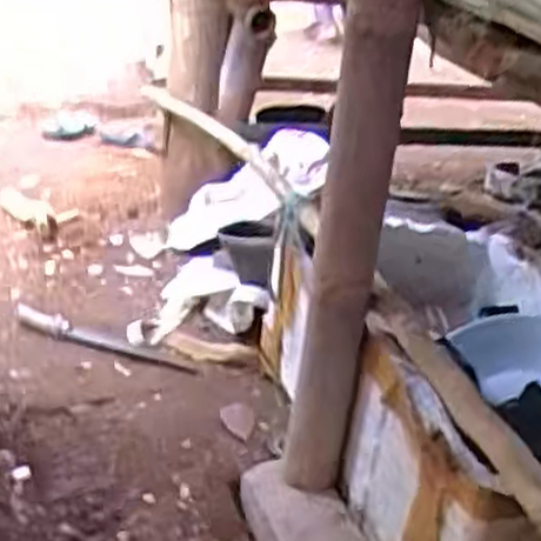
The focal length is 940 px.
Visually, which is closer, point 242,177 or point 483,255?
point 483,255

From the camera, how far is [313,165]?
6.257 ft

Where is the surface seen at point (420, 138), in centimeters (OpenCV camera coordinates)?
(36.9, -32.5, 231.8)

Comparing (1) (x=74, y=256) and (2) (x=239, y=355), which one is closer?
(2) (x=239, y=355)

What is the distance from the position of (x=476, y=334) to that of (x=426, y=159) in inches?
47.12

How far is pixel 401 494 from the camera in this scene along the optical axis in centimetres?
109.4

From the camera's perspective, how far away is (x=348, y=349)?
1.19m

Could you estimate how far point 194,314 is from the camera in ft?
5.63

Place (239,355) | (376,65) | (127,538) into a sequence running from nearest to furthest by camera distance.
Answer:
1. (376,65)
2. (127,538)
3. (239,355)

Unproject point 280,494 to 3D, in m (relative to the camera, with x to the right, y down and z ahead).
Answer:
(0.013, 0.290, 1.219)

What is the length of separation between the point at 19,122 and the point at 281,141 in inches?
45.15

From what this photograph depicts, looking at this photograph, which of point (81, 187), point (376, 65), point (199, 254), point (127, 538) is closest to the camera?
point (376, 65)

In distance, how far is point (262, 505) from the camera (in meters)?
1.21

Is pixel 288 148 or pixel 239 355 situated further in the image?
pixel 288 148

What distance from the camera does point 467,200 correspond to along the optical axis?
258.5 centimetres

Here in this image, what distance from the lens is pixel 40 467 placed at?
4.190 feet

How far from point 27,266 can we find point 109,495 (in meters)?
0.73

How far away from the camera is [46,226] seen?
2.01 m

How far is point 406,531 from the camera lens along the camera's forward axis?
3.412 feet

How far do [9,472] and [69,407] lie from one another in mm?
131

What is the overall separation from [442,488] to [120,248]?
3.646 feet

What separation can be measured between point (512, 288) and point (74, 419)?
2.348ft

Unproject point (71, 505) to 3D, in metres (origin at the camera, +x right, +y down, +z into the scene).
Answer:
(-0.259, 0.305, 1.225)
